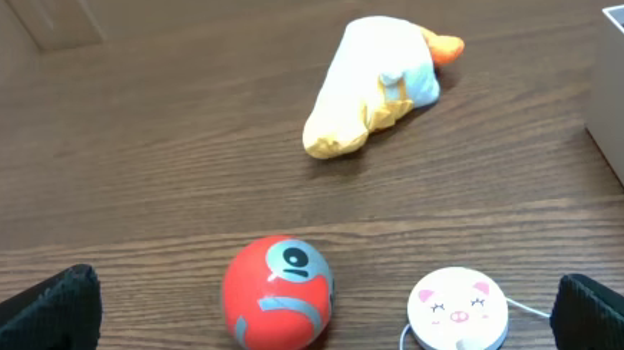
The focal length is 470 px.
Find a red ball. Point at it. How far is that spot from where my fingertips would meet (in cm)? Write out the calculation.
Where the fingertips would meet: at (325, 290), depth ≈ 9.5 cm
Red ball: at (279, 281), depth ≈ 22.1 cm
Ahead = object depth - fingertip depth = 22.1 - 9.5 = 12.6 cm
Right of the fingertips ≈ -2.4 cm
Down from the fingertips ≈ 4.1 cm
Distance = √(ahead² + right² + down²) = √(12.6² + (-2.4)² + 4.1²) = 13.5 cm
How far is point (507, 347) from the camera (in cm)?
22.7
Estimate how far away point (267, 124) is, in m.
0.420
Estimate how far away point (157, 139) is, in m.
0.442
